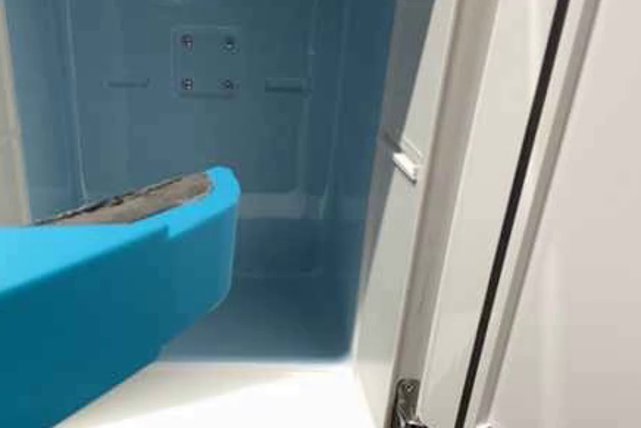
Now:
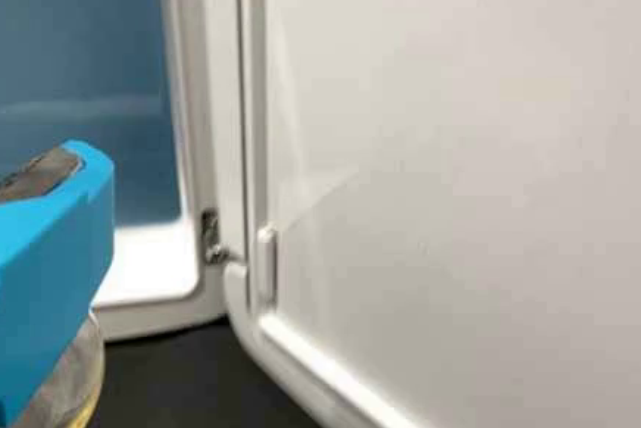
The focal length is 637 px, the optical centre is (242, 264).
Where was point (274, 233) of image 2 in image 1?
out of view
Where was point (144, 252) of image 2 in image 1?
[310, 391]
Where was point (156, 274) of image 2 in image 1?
[327, 420]
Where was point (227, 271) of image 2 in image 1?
out of view
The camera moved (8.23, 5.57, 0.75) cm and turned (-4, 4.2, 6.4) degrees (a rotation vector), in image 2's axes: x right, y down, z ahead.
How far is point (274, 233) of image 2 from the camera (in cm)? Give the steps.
Same point in image 1: out of view, so can't triangulate
Depth ≈ 28.6 cm
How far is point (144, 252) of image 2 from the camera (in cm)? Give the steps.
Same point in image 1: (310, 391)
Lens distortion: small
Corrected for the turn = (310, 391) rotated by (4, -4.2, -6.4) degrees = (274, 339)
Disparity in x = 274 − 144 = 130 px
Pixels from centre = 274 − 242 = 32 px
Depth = (focal length × move right − pixels from centre × move ahead) / disparity = (637 × 8.23 − 32 × 0.75) / 130 = (5242.51 − 24) / 130 = 5218.51 / 130 = 40.1 cm
